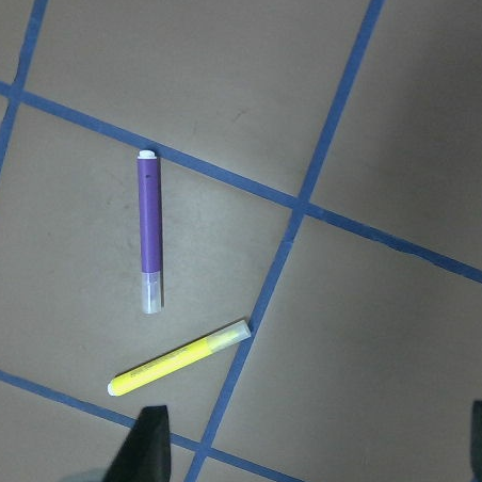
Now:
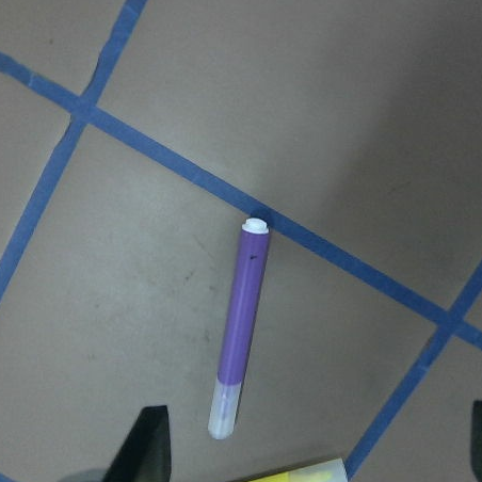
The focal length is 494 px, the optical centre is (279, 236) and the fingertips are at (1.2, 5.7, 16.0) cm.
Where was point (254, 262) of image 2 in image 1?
[150, 180]
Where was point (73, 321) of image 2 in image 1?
[34, 247]
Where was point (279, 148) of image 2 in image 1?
[155, 99]
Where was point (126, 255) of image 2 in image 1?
[63, 193]
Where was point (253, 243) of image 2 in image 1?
[145, 166]
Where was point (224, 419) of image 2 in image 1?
[152, 300]
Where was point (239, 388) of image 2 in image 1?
[159, 276]
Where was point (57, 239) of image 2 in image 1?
[13, 189]
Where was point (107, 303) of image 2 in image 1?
[55, 230]
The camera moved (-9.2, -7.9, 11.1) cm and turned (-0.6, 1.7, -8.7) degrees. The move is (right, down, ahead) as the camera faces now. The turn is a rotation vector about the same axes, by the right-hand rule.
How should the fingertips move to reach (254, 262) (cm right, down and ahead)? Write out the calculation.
In image 1: (150, 180)
Lens distortion: small
Without the rotation = (150, 180) rotated by (0.6, -1.7, 8.7) degrees = (145, 154)
Parallax in x = 145 - 254 = -109 px
Pixels from centre = 145 - 279 = -134 px
Depth = (focal length * move right - pixels from centre * move ahead) / parallax = (494 * (-9.2) - (-134) * 11.1) / (-109) = (-4544.8 - (-1487.4)) / (-109) = -3057.4 / (-109) = 28.0 cm
Right of the camera = (x - centre x) * depth / focal length = (254 - 279) * 28.0 / 494 = -1.4 cm
Down from the camera = (y - centre y) * depth / focal length = (262 - 236) * 28.0 / 494 = 1.5 cm
From the fingertips = (right, down, depth) - fingertips = (-1.4, 1.5, 28.0) - (1.2, 5.7, 16.0) = (-2.6, -4.2, 12.0) cm
Between the fingers? no
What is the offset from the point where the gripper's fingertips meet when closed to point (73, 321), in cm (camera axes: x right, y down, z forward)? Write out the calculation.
In image 1: (34, 247)
Lens distortion: small
Without the rotation = (34, 247) rotated by (0.6, -1.7, 8.7) degrees = (17, 203)
Parallax in y = 203 - 321 = -118 px
Pixels from centre = 203 - 236 = -33 px
Depth = (focal length * move down - pixels from centre * move ahead) / parallax = (494 * (-7.9) - (-33) * 11.1) / (-118) = (-3902.6 - (-366.3)) / (-118) = -3536.3 / (-118) = 30.0 cm
Right of the camera = (x - centre x) * depth / focal length = (73 - 279) * 30.0 / 494 = -12.5 cm
Down from the camera = (y - centre y) * depth / focal length = (321 - 236) * 30.0 / 494 = 5.2 cm
From the fingertips = (right, down, depth) - fingertips = (-12.5, 5.2, 30.0) - (1.2, 5.7, 16.0) = (-13.7, -0.5, 14.0) cm
Between the fingers? no
